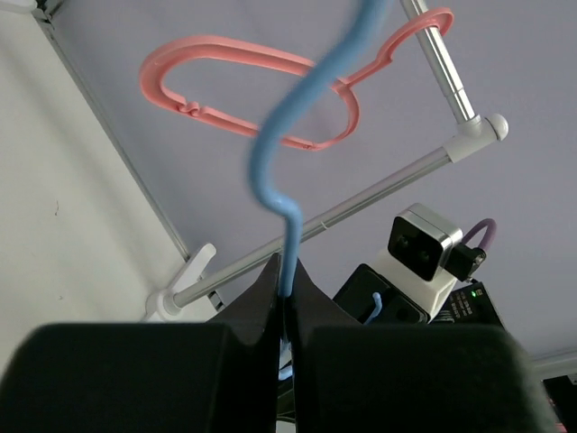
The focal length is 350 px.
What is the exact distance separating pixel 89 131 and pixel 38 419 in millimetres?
683

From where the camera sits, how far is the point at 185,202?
0.731m

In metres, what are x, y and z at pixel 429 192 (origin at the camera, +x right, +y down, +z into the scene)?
(0.237, -0.046, 0.594)

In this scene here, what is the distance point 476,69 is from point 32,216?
0.656m

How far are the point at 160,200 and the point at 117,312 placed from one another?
273 millimetres

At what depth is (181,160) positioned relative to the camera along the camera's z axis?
0.702m

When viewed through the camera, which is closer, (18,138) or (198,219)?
(18,138)

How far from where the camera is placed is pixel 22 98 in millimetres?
519

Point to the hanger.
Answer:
(270, 144)

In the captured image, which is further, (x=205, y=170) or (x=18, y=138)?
(x=205, y=170)

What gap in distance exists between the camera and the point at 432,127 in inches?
22.24

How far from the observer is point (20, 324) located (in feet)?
1.299

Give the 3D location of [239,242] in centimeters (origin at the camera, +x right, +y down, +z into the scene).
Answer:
(-10.5, 4.6, 72.8)

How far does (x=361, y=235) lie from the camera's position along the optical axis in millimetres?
654

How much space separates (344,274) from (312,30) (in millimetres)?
438

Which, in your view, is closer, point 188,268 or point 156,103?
point 156,103

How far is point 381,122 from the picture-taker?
58.2 cm

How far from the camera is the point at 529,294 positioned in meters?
0.603
